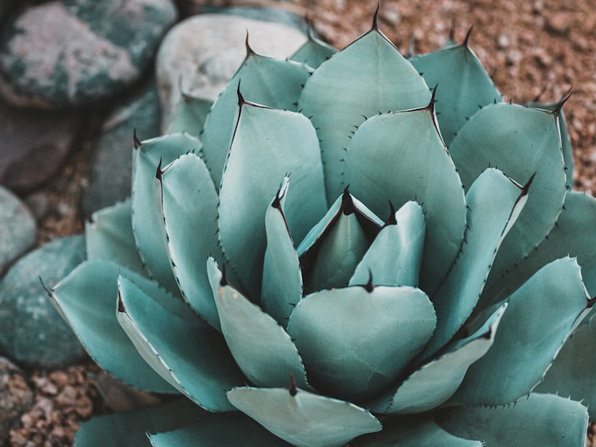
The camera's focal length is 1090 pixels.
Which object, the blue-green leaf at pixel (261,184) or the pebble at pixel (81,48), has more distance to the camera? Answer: the pebble
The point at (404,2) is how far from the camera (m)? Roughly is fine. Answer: approximately 0.80 m
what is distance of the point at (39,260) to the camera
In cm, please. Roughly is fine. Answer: approximately 66 cm
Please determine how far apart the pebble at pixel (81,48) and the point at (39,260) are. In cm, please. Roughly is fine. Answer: approximately 15 cm
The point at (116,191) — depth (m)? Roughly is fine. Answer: approximately 0.71 m
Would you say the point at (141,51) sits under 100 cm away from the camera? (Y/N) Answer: Y
